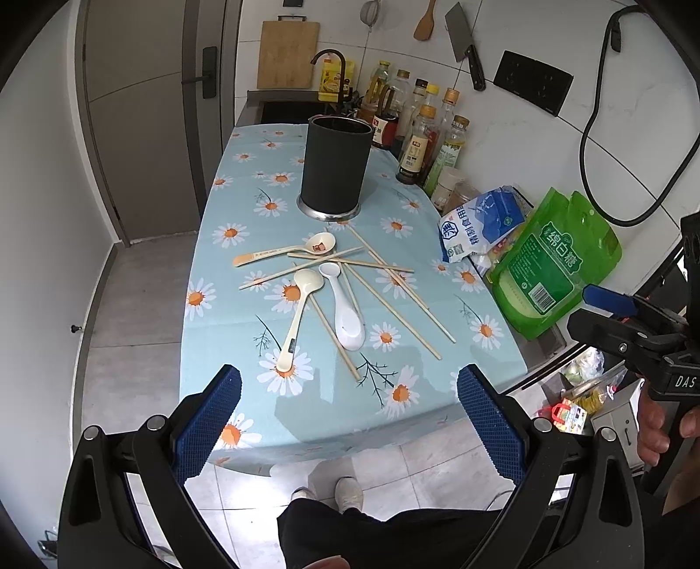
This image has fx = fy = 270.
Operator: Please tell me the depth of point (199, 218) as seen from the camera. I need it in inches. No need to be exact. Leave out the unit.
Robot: 58
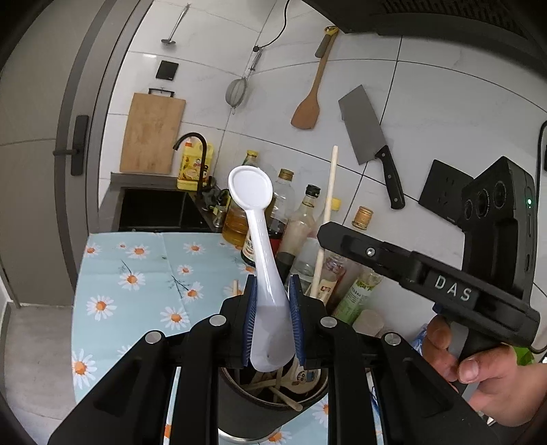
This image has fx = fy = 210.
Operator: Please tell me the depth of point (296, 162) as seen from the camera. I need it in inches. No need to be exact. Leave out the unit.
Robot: 22
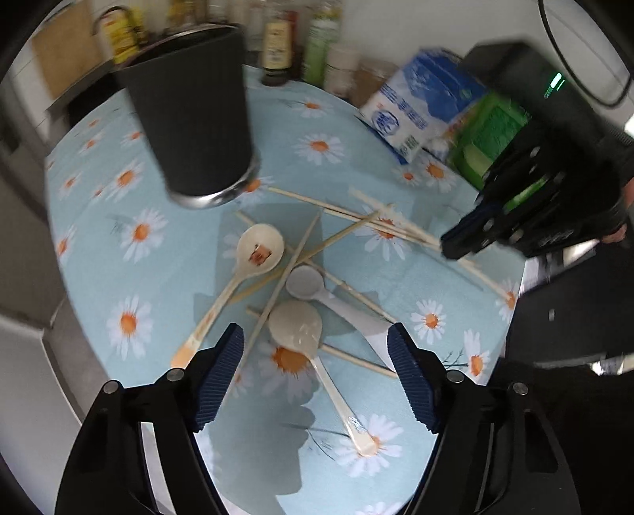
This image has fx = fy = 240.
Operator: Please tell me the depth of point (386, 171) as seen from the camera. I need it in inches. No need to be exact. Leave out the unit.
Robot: 11
